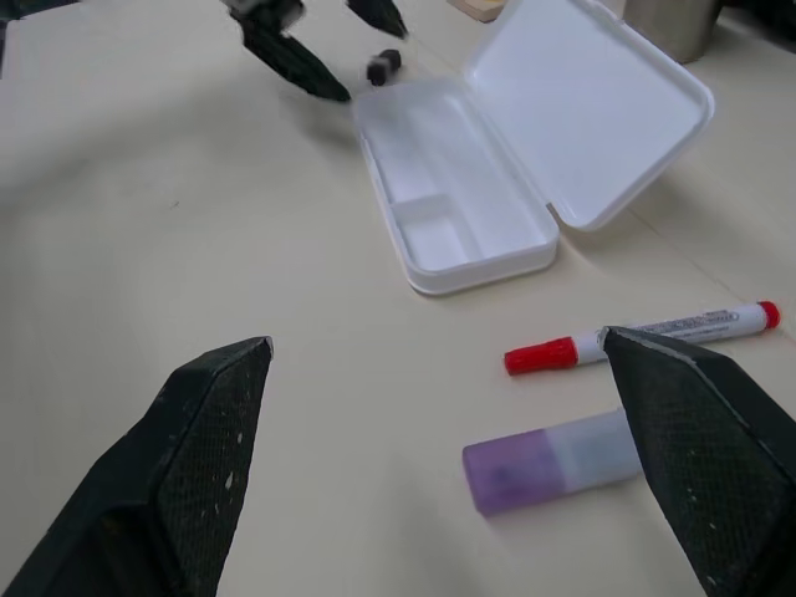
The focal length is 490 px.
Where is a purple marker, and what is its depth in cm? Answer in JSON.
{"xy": [535, 467], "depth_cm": 19.4}
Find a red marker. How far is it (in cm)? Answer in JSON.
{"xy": [570, 351], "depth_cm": 23.4}
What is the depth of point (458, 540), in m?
0.199
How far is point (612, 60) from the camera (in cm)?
27.0
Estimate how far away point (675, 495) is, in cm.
7.7
